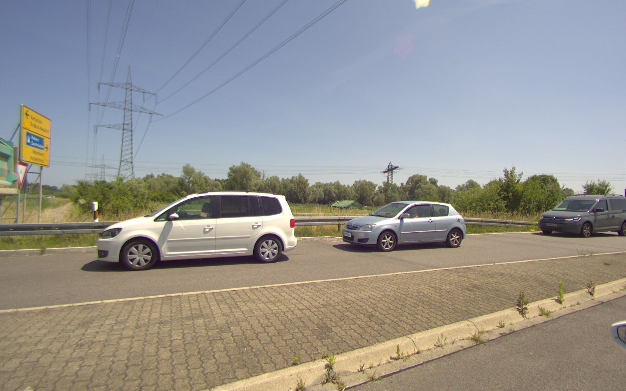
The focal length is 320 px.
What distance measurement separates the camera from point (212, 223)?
23.0ft

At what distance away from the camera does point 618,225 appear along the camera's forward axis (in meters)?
14.9

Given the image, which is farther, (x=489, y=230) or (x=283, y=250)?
(x=489, y=230)

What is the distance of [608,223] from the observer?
14.4 meters

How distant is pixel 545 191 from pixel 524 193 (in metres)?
2.59

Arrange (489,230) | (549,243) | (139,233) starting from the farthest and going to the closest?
1. (489,230)
2. (549,243)
3. (139,233)

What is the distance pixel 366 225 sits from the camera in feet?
30.2

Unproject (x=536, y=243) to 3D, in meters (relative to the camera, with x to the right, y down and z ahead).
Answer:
(7.44, 1.48, 10.78)

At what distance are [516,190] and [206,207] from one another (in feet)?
94.5

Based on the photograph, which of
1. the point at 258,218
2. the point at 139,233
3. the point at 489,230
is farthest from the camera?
the point at 489,230

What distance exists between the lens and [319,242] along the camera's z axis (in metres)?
10.3

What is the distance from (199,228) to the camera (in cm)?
689

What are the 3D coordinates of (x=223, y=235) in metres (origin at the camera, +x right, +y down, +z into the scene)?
(-2.03, 0.81, 7.10)

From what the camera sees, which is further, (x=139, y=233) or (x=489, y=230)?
(x=489, y=230)

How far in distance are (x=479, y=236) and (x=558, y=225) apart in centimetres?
492

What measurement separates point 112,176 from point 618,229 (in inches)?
1099

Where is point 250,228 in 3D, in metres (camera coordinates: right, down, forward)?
(-1.48, 0.67, 7.30)

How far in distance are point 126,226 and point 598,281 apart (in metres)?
8.92

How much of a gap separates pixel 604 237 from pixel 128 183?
25.1m

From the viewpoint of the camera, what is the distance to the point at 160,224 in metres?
6.67

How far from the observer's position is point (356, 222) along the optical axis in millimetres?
9623

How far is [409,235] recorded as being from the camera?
31.8 feet

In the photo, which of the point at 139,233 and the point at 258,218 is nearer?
the point at 139,233
